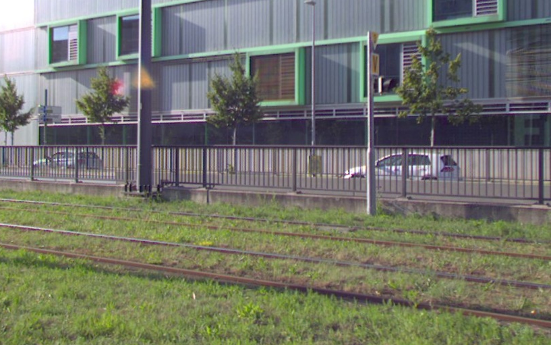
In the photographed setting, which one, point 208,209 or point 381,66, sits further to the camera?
point 208,209

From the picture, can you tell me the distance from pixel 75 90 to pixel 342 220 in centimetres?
4155

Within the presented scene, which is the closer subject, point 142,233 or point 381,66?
point 142,233

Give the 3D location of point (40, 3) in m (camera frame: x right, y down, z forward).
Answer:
(-18.81, -13.17, 51.91)

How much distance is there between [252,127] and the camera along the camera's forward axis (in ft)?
120

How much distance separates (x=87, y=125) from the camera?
49583 mm

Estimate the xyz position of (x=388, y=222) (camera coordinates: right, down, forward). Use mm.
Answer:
(1958, 839, 12151)

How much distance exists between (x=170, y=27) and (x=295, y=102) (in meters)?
11.5

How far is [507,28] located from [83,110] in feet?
80.8

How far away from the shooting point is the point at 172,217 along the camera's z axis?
13.5 m

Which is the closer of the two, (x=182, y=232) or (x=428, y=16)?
(x=182, y=232)

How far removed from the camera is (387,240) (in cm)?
1014

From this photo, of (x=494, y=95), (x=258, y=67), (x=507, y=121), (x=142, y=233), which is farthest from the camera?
(x=258, y=67)

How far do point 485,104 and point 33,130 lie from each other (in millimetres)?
34999

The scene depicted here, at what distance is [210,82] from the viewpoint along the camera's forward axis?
3524cm

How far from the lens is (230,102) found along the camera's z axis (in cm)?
3547

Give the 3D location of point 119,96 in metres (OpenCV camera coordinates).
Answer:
(-11.21, -5.30, 47.34)

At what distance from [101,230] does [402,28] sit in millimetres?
28253

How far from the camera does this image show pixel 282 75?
39597 millimetres

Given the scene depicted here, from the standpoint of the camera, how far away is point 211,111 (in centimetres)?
3608

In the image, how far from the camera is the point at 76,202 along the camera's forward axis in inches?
654

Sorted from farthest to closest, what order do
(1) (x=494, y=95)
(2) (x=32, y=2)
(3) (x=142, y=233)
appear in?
(2) (x=32, y=2) > (1) (x=494, y=95) > (3) (x=142, y=233)

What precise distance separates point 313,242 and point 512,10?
89.6 feet
